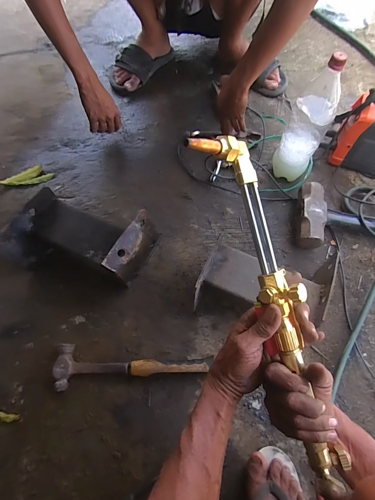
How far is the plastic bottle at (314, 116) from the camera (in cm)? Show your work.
Edges: (339, 52), (285, 179)
Real size ≈ 32.1 cm
Size in the image = √((339 − 285)² + (179 − 52)²) = 138 px
Focal length ≈ 280 px
Depth = focal length × real size / size in the image = 280 × 32.1 / 138 = 65.1 cm
